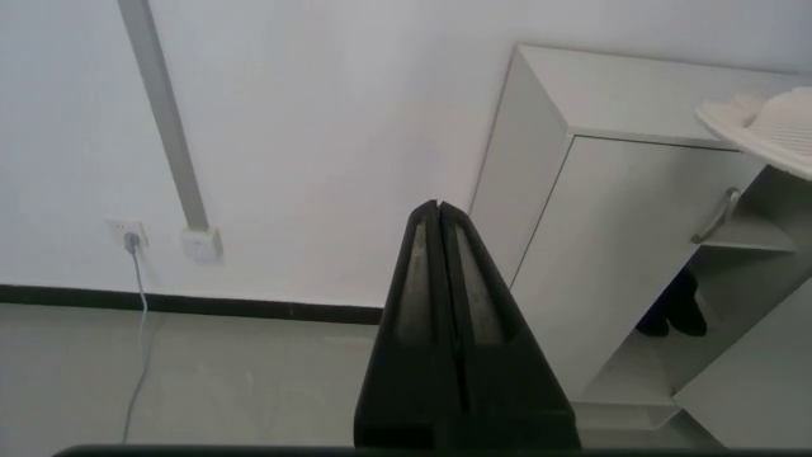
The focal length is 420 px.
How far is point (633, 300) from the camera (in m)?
0.66
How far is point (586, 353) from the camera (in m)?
0.77
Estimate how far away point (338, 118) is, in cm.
72.5
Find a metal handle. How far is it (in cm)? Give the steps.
Pixel: (733, 194)
Edge pixels: (699, 243), (738, 190)
Apparent size = sqrt((738 - 699)^2 + (243 - 190)^2) = 66 px
True size: about 8.3 cm
Depth = focal length * true size / apparent size = 420 * 8.3 / 66 = 52.8 cm
